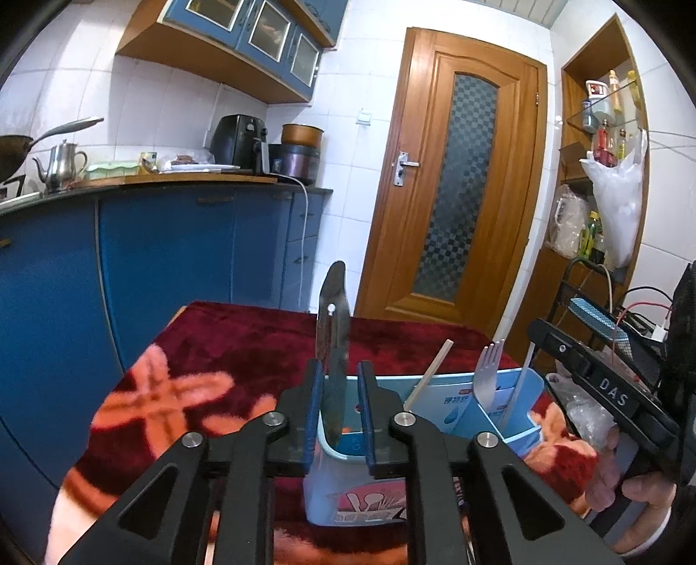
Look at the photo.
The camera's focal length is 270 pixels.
Prompt: The dark red cloth seen at 244,348 is how far from the camera?
a: 32.0 cm
b: 59.4 cm
Response: a

Prompt: Tell me the distance between the camera and the surface at 266,234.
a: 28.6 cm
b: 99.7 cm
c: 53.4 cm
Response: b

Prompt: Tell me how far into the scene the fork seen at 487,374 sits, measured from the camera.
a: 10.6 cm
b: 29.0 cm
c: 17.5 cm
Response: c

